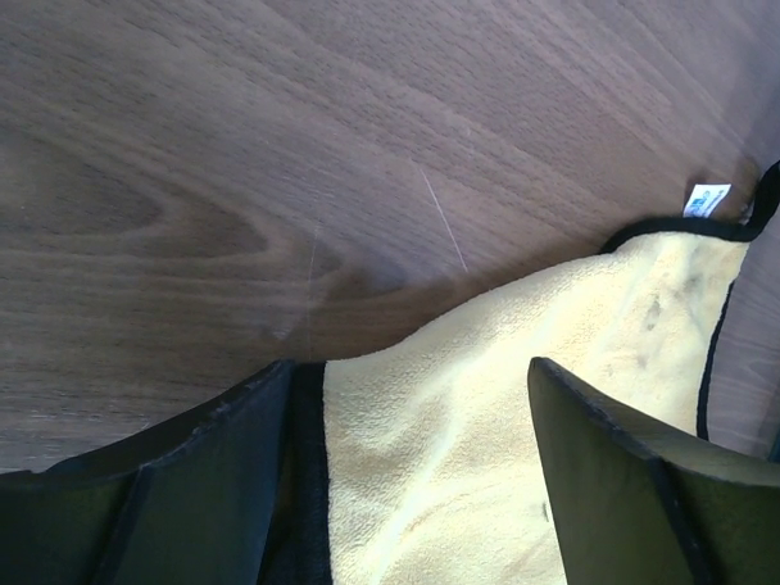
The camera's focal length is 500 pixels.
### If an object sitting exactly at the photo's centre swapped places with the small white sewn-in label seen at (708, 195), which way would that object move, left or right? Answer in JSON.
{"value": "right"}

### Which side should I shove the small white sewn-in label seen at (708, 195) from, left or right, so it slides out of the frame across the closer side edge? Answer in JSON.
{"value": "left"}

